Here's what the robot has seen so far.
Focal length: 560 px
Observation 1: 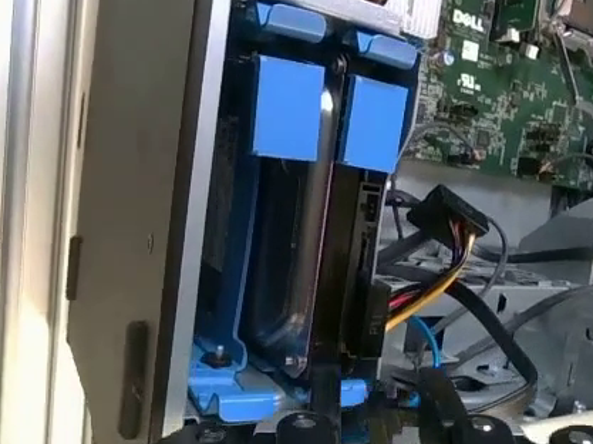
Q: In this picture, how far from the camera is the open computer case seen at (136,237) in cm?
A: 16 cm
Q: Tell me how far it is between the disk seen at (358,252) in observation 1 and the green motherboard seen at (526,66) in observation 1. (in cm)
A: 27 cm
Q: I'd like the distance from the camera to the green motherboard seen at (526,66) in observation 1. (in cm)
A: 38 cm
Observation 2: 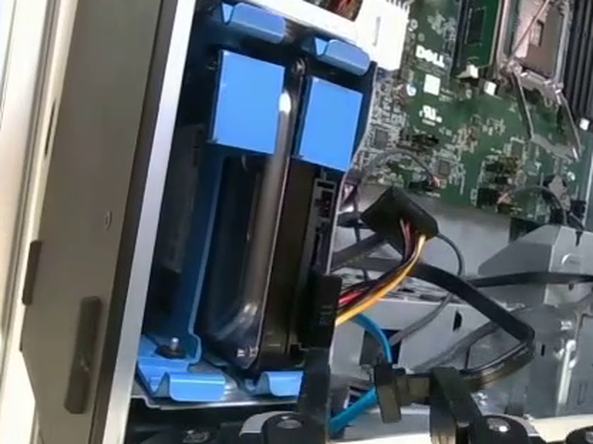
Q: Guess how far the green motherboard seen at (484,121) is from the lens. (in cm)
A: 40 cm
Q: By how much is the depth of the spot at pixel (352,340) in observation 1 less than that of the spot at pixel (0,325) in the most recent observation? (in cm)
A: 11 cm
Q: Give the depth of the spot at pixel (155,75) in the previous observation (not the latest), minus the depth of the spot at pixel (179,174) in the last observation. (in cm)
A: -8 cm
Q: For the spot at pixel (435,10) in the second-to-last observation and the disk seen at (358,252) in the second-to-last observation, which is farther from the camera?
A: The spot at pixel (435,10) in the second-to-last observation
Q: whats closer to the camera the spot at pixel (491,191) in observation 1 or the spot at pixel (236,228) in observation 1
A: The spot at pixel (236,228) in observation 1
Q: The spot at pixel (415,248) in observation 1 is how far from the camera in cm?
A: 20 cm
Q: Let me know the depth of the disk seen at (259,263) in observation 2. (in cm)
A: 18 cm
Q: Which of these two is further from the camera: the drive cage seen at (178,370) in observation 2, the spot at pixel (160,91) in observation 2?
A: The drive cage seen at (178,370) in observation 2
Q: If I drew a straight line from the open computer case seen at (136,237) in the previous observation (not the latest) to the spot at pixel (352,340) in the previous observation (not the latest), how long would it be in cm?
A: 7 cm
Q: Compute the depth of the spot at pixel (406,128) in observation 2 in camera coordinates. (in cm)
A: 37 cm
